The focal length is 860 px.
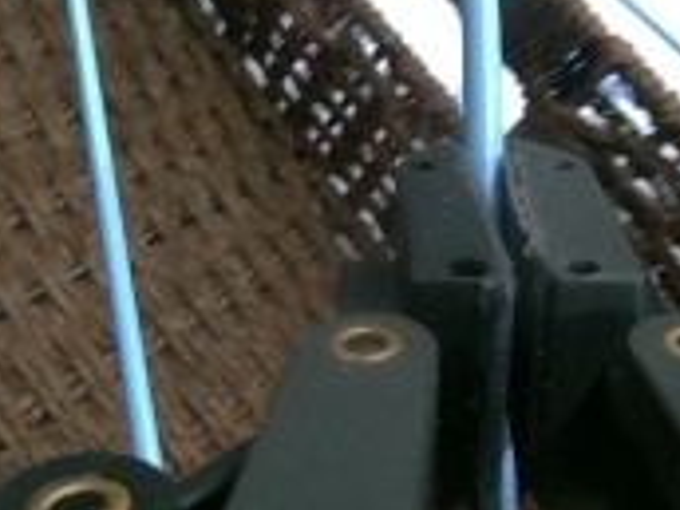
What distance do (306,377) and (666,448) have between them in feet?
0.103

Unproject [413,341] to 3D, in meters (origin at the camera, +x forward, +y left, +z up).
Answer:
(0.081, -0.007, -0.008)

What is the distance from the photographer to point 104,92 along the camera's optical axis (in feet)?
0.874

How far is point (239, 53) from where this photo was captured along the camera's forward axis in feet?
0.960

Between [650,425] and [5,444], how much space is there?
17.1cm

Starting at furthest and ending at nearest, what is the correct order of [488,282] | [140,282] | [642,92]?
1. [140,282]
2. [642,92]
3. [488,282]

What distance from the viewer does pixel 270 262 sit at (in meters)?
0.263

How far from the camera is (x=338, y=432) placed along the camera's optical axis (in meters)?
0.068

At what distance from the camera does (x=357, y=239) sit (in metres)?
0.280

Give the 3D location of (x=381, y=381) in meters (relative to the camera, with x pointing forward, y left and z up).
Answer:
(0.075, -0.004, -0.011)

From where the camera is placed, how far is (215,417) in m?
0.230

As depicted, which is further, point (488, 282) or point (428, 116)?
point (428, 116)

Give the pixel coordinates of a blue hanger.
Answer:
[484,57]

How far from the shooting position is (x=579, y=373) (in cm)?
8.6

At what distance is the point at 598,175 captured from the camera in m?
0.220

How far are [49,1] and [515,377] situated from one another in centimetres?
23.1

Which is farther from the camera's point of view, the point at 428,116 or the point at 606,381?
the point at 428,116

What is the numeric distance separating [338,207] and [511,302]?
0.642ft
